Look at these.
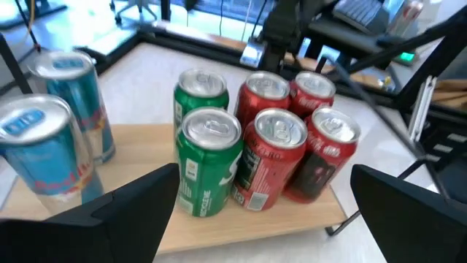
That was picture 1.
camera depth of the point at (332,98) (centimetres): 30
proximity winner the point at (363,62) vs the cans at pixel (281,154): cans at pixel (281,154)
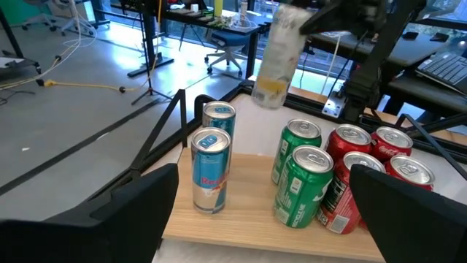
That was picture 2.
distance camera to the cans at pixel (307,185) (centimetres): 30
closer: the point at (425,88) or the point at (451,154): point at (451,154)
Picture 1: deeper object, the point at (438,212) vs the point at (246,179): point at (246,179)
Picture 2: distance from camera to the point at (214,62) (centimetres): 333
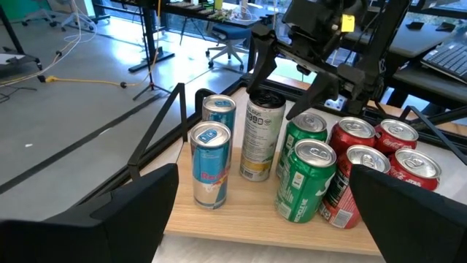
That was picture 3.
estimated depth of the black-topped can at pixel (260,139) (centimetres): 36
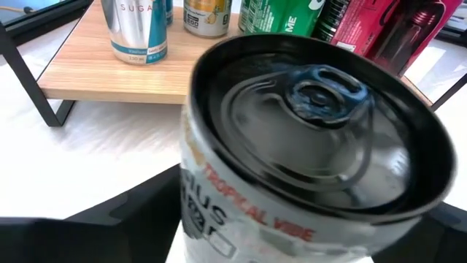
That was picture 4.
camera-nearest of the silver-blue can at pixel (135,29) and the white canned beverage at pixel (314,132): white canned beverage
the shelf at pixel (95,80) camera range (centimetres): 20
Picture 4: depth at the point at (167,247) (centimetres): 9
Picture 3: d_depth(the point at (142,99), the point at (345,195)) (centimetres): 204
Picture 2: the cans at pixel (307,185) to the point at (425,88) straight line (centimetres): 83
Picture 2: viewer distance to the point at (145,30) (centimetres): 261
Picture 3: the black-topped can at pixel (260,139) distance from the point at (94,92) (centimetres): 256
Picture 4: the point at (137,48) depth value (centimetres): 21
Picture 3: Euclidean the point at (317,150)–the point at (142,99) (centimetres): 232
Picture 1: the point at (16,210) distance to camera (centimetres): 25
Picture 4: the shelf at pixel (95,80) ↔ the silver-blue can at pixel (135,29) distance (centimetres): 6
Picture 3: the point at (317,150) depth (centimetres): 31
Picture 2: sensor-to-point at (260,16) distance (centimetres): 244
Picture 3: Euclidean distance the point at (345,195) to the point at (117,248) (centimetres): 31
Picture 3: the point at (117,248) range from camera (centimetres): 6
